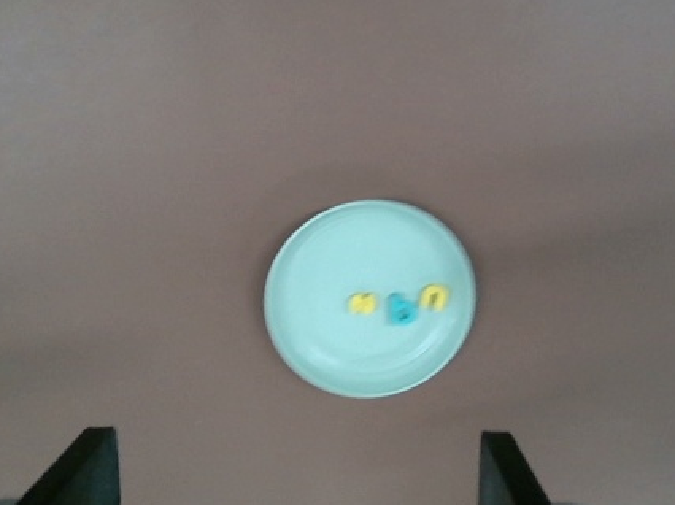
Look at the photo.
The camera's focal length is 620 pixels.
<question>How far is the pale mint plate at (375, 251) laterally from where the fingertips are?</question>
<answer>44 mm right</answer>
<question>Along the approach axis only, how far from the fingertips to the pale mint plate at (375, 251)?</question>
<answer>432 mm</answer>
